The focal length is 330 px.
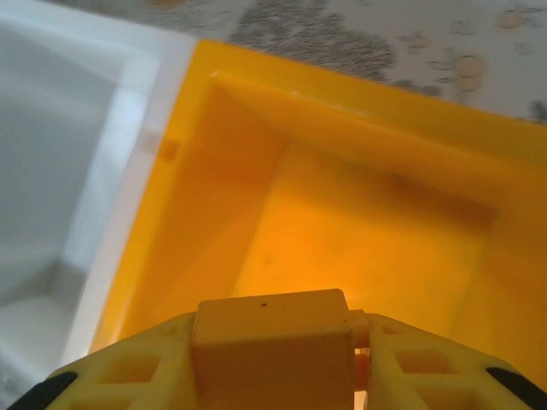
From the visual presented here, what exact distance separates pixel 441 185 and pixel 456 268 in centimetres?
3.6

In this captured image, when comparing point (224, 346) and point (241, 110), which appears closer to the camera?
point (224, 346)

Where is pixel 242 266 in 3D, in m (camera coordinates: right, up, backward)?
(-0.017, -0.032, -0.173)

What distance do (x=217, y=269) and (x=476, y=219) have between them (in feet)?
0.38

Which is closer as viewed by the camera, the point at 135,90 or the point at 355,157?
the point at 355,157

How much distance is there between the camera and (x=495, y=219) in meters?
0.14

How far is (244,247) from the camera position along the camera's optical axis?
0.552 feet

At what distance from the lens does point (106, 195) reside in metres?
0.21

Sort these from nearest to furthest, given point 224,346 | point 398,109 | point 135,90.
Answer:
point 224,346, point 398,109, point 135,90

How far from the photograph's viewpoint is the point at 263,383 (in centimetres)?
7.5

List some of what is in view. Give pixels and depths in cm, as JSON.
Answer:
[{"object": "orange lego", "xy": [273, 340], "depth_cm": 7.1}]

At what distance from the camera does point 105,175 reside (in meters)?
0.21

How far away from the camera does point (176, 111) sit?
0.387 feet

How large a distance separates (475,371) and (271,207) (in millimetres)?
119

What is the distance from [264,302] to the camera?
8.0cm

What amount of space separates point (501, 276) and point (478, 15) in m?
0.11

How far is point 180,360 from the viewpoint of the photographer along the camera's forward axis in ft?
0.22

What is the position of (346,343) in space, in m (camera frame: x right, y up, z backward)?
(0.015, -0.030, -0.072)
